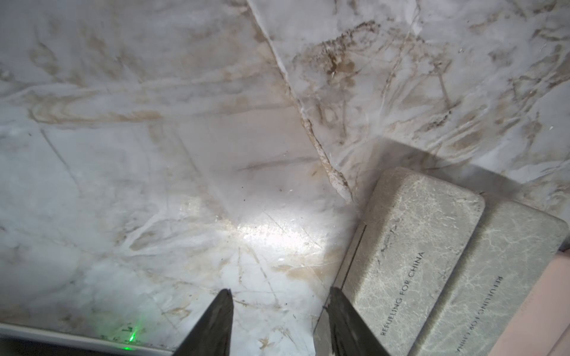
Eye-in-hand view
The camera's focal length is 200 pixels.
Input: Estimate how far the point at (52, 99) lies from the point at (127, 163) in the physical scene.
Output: 0.051 m
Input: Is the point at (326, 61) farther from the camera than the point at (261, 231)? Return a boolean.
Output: False
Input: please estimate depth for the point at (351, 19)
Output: 0.125 m
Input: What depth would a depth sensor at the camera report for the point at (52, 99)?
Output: 0.119 m
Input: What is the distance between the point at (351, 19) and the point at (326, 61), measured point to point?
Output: 0.027 m
